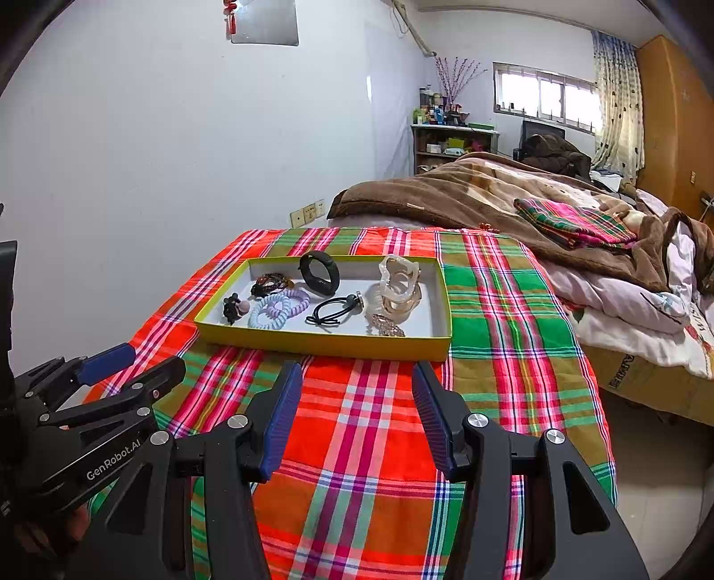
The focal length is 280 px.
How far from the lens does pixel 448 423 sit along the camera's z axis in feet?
0.25

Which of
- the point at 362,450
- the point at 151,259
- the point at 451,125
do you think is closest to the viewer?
the point at 362,450

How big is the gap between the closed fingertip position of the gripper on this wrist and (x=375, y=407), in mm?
108

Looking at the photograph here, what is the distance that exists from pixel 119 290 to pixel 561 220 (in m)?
1.38

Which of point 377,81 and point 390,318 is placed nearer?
point 390,318

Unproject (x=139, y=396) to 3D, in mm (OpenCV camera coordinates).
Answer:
(-110, 50, 101)

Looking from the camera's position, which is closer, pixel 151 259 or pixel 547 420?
pixel 547 420

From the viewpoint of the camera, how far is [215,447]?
0.06m

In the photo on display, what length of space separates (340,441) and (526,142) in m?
2.60

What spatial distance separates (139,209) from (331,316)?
0.84 metres

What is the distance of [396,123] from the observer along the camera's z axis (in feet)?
5.97

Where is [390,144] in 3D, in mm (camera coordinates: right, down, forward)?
(265, -1172, 1833)

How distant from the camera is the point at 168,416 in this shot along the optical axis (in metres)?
0.21

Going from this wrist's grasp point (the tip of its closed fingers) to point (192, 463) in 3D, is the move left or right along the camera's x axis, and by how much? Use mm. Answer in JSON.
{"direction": "left", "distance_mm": 49}

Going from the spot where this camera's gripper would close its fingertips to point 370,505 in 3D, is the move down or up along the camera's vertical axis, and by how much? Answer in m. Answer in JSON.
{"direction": "down", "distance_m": 0.106}

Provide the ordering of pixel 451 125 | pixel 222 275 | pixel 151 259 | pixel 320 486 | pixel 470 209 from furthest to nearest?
1. pixel 451 125
2. pixel 151 259
3. pixel 470 209
4. pixel 222 275
5. pixel 320 486

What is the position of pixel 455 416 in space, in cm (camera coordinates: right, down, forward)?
(3.3, 3.8, 8.0)

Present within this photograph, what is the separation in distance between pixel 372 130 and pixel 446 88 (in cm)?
118.4

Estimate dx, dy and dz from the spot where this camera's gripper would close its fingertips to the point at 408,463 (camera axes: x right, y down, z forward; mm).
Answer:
(38, 86, 46)

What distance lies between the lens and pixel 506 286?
1.120 feet

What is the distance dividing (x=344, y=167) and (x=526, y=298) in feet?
4.79

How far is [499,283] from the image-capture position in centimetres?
34.6

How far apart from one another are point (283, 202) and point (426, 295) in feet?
3.55

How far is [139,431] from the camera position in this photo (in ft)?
0.26

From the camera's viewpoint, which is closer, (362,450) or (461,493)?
(461,493)

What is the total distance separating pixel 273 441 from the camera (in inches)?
2.97

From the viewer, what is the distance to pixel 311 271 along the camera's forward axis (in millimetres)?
378
